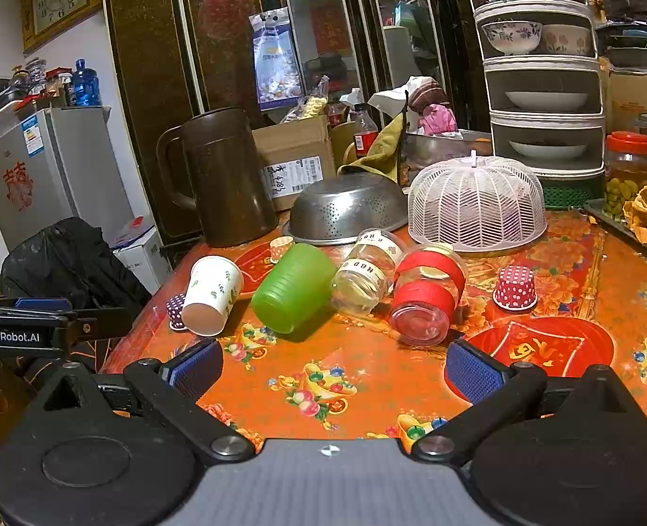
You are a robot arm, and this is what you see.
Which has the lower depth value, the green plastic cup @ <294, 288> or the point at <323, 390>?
the point at <323, 390>

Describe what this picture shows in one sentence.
A black gripper faces a cluttered table with an orange patterned cover, holding cups, jars, a metal colander, a mesh dome and other kitchen items, with a dish rack and a fridge behind.

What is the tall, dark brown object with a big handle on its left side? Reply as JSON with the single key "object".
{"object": "pitcher"}

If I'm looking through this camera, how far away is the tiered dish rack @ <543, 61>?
around 0.411 m

